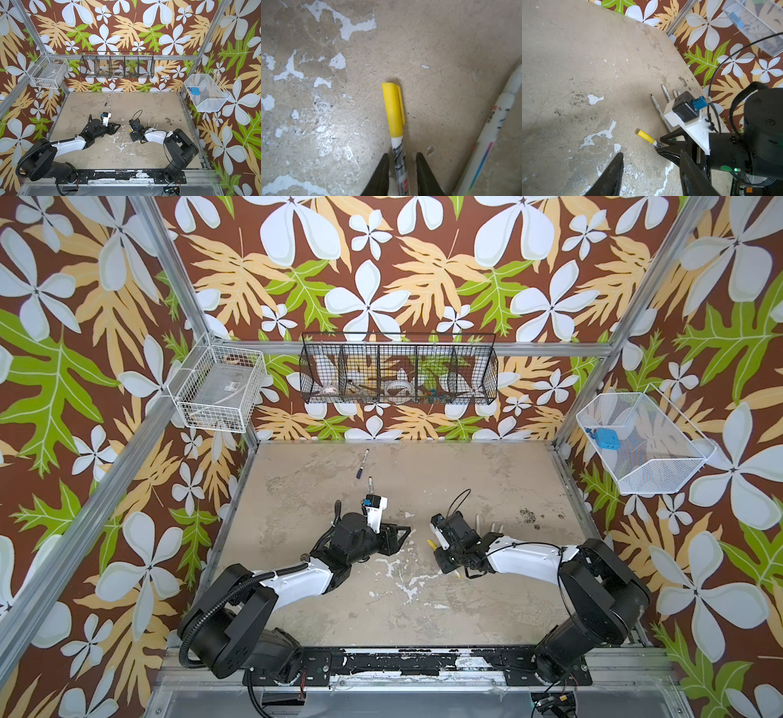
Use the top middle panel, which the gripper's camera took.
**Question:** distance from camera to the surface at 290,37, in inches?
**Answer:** 4.3 inches

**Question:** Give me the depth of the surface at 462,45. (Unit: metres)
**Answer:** 0.092 metres

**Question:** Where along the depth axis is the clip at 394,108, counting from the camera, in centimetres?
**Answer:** 8.8 centimetres

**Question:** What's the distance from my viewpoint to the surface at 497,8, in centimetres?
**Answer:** 8.8 centimetres

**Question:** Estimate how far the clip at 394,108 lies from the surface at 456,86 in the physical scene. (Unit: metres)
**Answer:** 0.058 metres

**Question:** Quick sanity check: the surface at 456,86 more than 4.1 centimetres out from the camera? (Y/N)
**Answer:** Y

